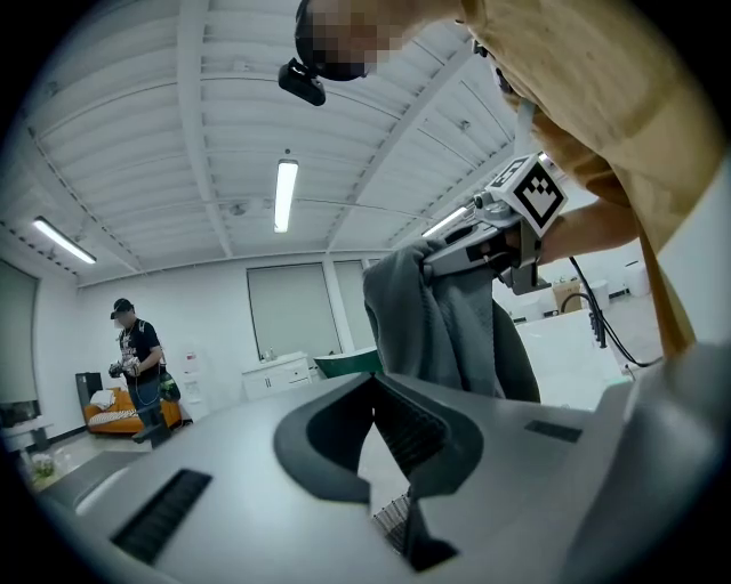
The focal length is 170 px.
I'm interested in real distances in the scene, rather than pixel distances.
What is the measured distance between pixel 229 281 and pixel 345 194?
258.6 centimetres

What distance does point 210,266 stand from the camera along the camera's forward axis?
2537 mm

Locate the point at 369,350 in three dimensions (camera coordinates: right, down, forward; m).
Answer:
(0.002, 1.104, 3.030)

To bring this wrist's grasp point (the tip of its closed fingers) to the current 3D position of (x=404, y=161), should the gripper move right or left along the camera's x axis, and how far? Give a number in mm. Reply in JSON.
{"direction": "right", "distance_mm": 464}

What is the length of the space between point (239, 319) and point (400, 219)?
3.664 metres

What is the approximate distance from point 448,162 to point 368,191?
1.297m

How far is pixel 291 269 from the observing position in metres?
3.373

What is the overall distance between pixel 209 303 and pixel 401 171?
12.494 ft

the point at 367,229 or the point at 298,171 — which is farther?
the point at 367,229

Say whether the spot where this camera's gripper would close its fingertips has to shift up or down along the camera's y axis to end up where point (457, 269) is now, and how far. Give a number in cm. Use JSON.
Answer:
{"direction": "up", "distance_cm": 7.7}

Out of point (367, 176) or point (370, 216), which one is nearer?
point (367, 176)

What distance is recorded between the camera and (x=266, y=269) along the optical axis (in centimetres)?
311.6

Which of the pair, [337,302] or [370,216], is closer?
[370,216]

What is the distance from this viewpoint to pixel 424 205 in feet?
10.254

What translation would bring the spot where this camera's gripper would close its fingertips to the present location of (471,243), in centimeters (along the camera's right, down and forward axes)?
(10.4, -10.5, 6.1)

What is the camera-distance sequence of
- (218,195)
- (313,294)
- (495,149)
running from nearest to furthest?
(218,195), (495,149), (313,294)

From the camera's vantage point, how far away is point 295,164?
4.272ft

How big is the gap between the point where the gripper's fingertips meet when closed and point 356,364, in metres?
2.831

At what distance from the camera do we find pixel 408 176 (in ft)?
7.410

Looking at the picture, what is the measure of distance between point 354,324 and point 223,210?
3.128 meters

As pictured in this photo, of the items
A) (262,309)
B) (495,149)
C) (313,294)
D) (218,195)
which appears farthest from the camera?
(313,294)

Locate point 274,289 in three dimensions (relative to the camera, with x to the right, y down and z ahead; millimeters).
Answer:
(-1840, -20, 3106)

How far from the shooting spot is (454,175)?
7.785 ft

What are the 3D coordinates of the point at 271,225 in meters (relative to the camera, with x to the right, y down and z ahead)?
(-1.589, -1.056, 2.480)

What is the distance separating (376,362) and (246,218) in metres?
3.161

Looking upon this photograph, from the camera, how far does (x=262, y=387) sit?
2.078 metres

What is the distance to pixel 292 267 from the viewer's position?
133.75 inches
